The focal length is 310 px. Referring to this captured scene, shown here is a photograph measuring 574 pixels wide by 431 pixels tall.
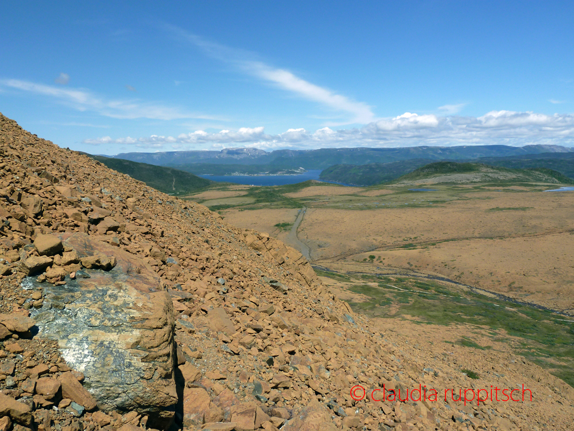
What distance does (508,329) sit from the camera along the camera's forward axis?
32531 millimetres

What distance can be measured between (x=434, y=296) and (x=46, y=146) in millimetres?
44996

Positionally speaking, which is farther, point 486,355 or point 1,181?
point 486,355

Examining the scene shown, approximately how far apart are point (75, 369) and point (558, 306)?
186ft

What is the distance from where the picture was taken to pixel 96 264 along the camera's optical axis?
8.34 m

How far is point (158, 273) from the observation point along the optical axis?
37.8 feet

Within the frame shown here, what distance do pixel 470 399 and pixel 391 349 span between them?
13.9ft

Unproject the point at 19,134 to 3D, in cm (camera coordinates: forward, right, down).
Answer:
(1703, -1454, -438)

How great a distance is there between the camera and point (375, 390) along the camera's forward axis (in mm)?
11898

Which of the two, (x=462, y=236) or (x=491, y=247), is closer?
(x=491, y=247)

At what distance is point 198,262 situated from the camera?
13.9 metres

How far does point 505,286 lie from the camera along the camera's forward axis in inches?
1996

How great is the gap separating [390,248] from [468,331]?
147ft

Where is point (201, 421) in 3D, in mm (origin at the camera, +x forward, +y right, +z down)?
(7496, -2051, 4919)

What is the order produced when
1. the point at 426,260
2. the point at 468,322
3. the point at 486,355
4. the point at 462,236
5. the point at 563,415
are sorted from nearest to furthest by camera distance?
the point at 563,415 < the point at 486,355 < the point at 468,322 < the point at 426,260 < the point at 462,236

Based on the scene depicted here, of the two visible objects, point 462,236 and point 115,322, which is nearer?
point 115,322

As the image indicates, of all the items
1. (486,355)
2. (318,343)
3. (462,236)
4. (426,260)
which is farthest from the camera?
(462,236)

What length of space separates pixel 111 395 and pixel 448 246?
2940 inches

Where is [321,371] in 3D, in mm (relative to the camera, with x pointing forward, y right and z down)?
(11391, 1241, 5661)

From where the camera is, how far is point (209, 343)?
9812mm

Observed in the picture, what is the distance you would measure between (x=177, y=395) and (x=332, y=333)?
8856 mm

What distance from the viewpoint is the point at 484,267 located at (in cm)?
5678

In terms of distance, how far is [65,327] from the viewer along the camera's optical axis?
6.60 metres
